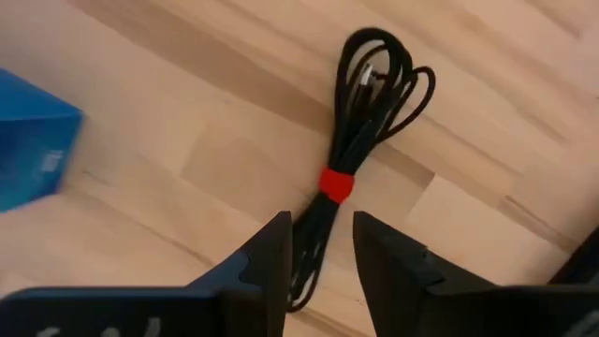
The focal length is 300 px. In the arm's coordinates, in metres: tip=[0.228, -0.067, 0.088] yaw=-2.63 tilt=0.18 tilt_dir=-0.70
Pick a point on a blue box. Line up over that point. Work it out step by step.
Blue box: pixel (40, 120)
Where the gripper would land: (322, 175)
Gap right in the image: about -0.159 m
Gap up in the image: about 0.034 m
Image right, in the arm's axes = (cos(yaw), sin(yaw)) = (cos(-2.63), sin(-2.63)) = (-0.872, -0.490)
Image up, in the arm's axes = (-sin(yaw), cos(yaw)) = (0.490, -0.872)
Move = gap right * image right + gap up * image up = -0.159 * (-0.872, -0.490) + 0.034 * (0.490, -0.872) = (0.155, 0.048) m
Target = tip + move = (0.228, -0.067) + (0.155, 0.048) = (0.383, -0.019) m
Distance to move = sqrt(0.155^2 + 0.048^2) = 0.162 m
Lined up already (within 0.02 m)? 0.162 >= 0.02, so no
